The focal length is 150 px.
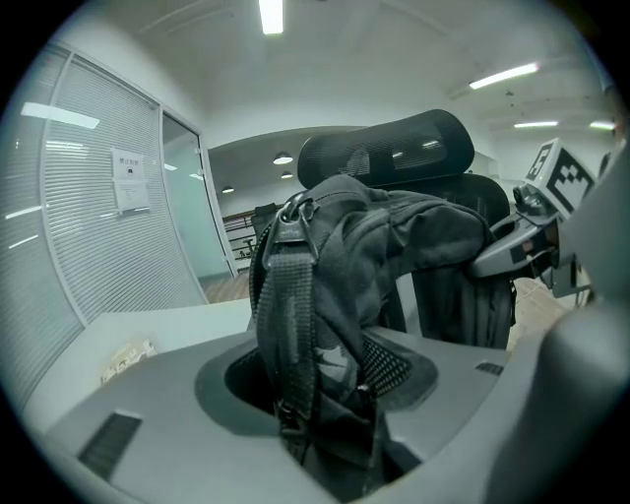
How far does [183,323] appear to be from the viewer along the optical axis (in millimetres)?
287

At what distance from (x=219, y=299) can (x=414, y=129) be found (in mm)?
2177

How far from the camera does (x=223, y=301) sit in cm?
160.0

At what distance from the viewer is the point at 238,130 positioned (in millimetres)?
1677

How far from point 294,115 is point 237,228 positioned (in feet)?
6.767

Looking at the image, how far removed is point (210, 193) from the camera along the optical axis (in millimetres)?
1840

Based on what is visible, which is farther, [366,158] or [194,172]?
[194,172]

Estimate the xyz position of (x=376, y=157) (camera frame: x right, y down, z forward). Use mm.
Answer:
(132, -205, 274)

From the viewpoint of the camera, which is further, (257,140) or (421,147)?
(257,140)

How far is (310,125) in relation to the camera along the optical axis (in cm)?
182.4

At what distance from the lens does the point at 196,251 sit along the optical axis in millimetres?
1523

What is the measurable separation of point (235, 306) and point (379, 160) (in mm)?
485

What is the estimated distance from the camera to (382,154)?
0.882 ft

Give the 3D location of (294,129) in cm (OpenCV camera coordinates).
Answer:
(-30.7, -185.8, 183.5)

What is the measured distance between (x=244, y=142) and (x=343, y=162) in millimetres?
2469

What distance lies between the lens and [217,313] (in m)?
0.324

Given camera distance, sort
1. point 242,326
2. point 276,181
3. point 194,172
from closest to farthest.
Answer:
point 242,326
point 194,172
point 276,181

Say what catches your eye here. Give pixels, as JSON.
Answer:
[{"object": "webbing strap", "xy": [290, 326]}, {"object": "bag", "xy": [394, 230]}]
